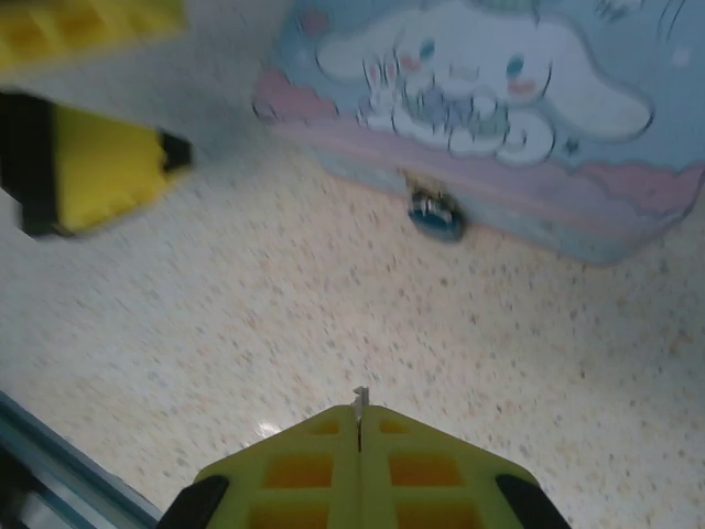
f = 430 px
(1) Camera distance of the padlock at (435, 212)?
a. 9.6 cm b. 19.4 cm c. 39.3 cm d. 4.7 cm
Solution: b.
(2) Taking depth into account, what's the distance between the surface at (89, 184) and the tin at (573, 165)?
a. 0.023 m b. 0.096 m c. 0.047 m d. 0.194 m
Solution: d.
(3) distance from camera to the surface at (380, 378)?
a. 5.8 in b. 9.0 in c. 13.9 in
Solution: b.
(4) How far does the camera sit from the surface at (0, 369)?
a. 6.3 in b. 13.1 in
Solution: b.
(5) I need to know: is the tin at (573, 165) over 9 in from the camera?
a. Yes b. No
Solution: b.
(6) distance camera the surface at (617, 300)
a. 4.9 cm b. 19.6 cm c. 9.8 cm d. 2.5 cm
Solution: b.
